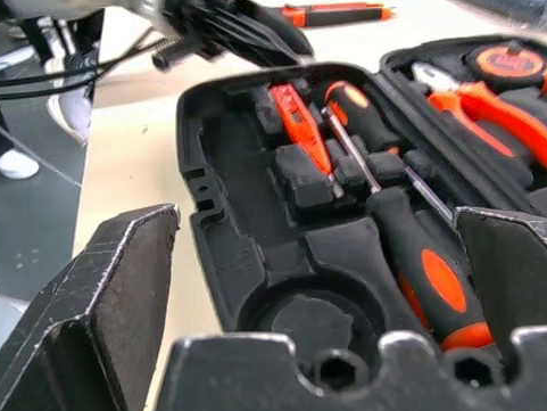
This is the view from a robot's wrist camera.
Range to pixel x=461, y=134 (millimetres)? 260 mm
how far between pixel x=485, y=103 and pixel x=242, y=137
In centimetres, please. 16.1 cm
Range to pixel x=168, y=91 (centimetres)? 38.8 cm
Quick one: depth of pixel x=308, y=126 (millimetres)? 286 mm
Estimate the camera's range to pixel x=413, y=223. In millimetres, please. 214 mm
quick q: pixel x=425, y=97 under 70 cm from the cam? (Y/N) Y
